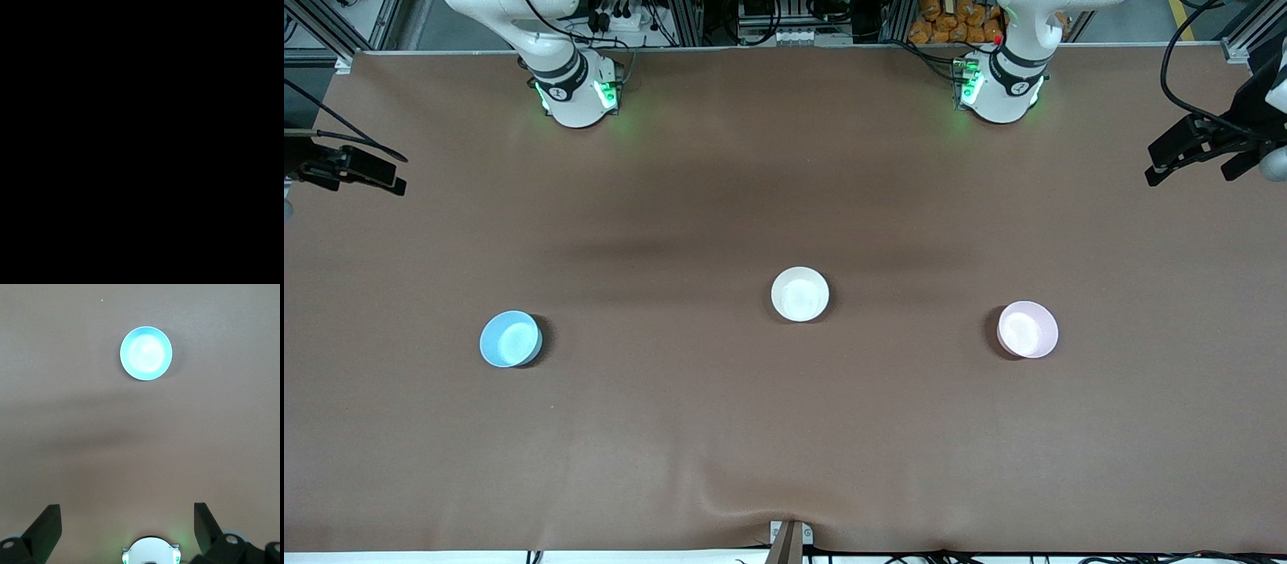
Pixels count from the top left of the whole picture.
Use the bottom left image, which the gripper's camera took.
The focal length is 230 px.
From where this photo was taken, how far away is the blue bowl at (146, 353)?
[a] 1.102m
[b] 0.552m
[b] 0.552m
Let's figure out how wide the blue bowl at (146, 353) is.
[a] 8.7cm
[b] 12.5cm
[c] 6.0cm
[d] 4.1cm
[b] 12.5cm
